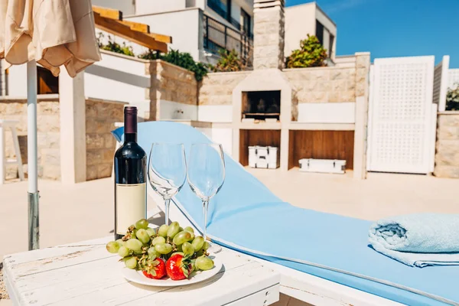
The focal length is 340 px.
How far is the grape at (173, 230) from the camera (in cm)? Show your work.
Endpoints: (178, 223), (166, 236)
Physical size: about 4.9 cm
Apparent size = sqrt((178 - 166)^2 + (236 - 223)^2) = 18 px
Distance from the camera = focal length * physical size / apparent size = 340 * 4.9 / 18 = 92.6 cm
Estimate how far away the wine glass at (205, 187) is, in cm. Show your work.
Endpoints: (210, 142), (210, 252)
Physical size: about 37.7 cm
Apparent size = 252 - 142 = 110 px
Distance from the camera = focal length * physical size / apparent size = 340 * 37.7 / 110 = 116.5 cm
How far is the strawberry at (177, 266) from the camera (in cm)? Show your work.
Endpoints: (178, 252), (178, 280)
Physical size: about 7.3 cm
Apparent size = 280 - 252 = 28 px
Distance from the camera = focal length * physical size / apparent size = 340 * 7.3 / 28 = 88.6 cm
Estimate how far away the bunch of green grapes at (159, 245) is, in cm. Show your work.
Endpoints: (106, 245), (208, 246)
Physical size: about 28.4 cm
Apparent size = sqrt((208 - 106)^2 + (246 - 245)^2) = 102 px
Distance from the camera = focal length * physical size / apparent size = 340 * 28.4 / 102 = 94.7 cm
